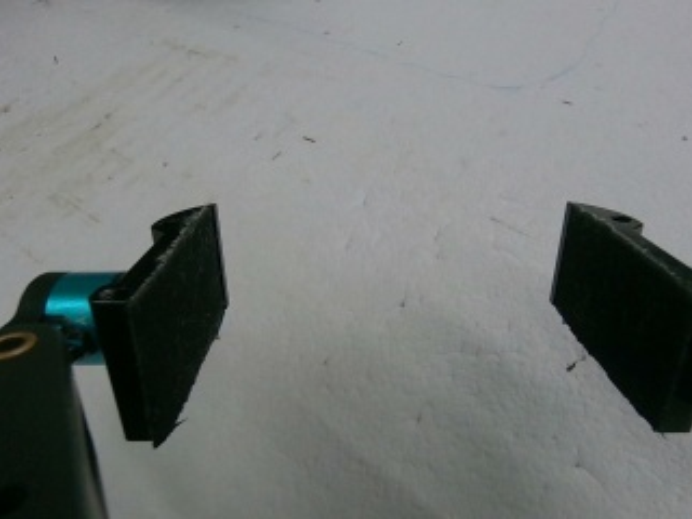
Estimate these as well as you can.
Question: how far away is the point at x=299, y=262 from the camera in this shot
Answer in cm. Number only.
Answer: 15.0

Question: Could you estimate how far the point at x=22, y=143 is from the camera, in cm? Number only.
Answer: 19.8

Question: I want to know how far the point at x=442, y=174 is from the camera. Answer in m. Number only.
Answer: 0.167

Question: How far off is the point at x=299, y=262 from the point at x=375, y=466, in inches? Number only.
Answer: 2.6

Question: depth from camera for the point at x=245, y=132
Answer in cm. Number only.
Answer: 19.0

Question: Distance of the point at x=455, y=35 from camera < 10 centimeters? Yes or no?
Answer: no

